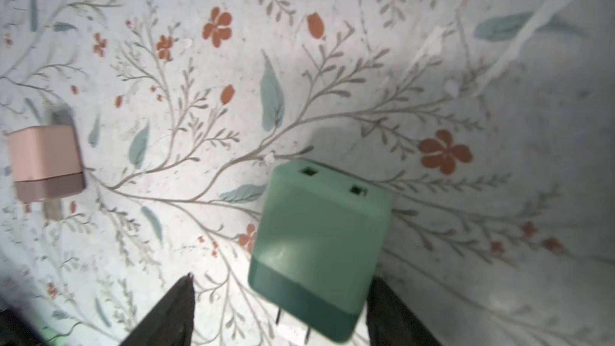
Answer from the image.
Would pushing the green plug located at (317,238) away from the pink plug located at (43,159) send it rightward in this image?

Yes

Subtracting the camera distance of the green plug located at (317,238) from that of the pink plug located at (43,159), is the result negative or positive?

Positive

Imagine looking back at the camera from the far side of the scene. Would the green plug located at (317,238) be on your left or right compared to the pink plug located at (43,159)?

Left

